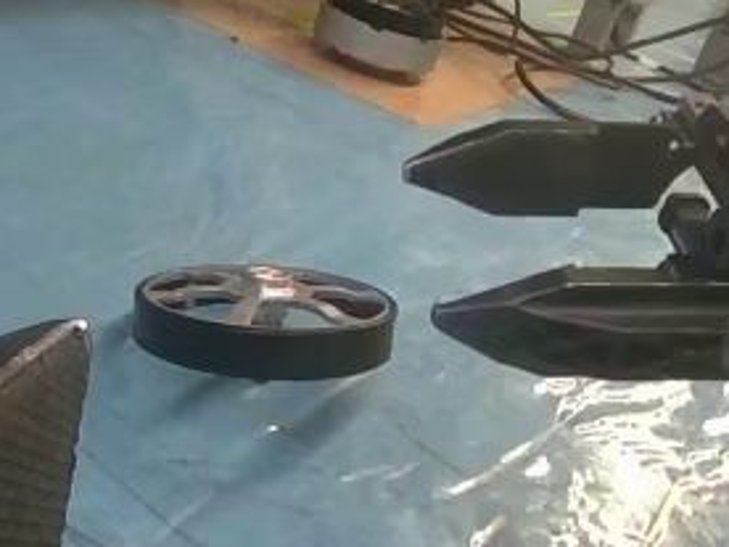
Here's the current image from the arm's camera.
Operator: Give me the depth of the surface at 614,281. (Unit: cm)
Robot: Approximately 24 cm
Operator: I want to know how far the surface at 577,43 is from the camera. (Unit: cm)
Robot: Approximately 96 cm
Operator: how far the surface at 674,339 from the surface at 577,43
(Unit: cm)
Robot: Approximately 77 cm
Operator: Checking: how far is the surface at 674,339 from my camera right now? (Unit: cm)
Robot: Approximately 23 cm
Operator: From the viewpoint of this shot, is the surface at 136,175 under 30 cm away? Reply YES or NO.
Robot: NO
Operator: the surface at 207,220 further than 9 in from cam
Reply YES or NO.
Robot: YES
